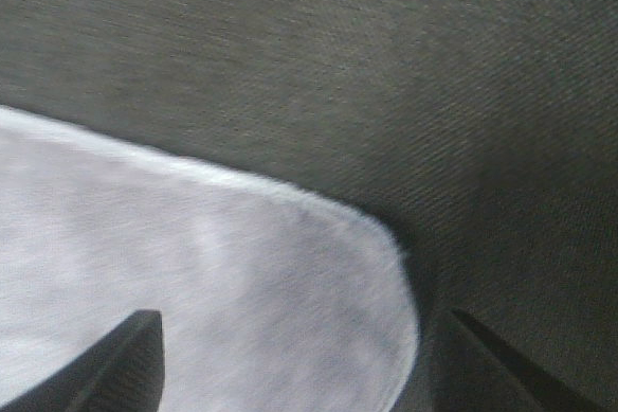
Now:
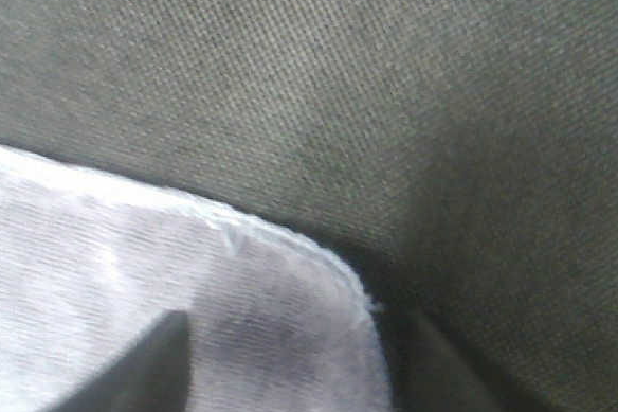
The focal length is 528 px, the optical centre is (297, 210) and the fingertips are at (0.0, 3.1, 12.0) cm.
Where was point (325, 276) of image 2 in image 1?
[364, 238]
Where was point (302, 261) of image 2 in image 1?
[346, 228]
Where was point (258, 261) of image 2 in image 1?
[313, 228]
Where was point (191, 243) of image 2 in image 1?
[262, 215]
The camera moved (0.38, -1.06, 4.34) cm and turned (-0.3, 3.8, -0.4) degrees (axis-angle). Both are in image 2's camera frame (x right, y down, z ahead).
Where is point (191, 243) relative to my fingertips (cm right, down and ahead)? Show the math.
In image 1: (262, 215)
Lens distortion: small
Without the rotation = (262, 215) rotated by (0.3, -3.8, 0.4) degrees = (227, 212)
Shift in x = 227 - 191 = 36 px
Pixels from centre = 227 - 297 = -70 px
Depth = (focal length × move right - pixels from centre × move ahead) / shift = (528 × 0.38 - (-70) × 4.34) / 36 = (200.64 - (-303.8)) / 36 = 504.44 / 36 = 14.0 cm
Right of the camera = (x - centre x) × depth / focal length = (191 - 297) × 14.0 / 528 = -2.8 cm
Down from the camera = (y - centre y) × depth / focal length = (243 - 210) × 14.0 / 528 = 0.9 cm
From the fingertips = (right, down, depth) - fingertips = (-2.8, 0.9, 14.0) - (0.0, 3.1, 12.0) = (-2.8, -2.2, 2.0) cm
Is that point where the fingertips would close? no
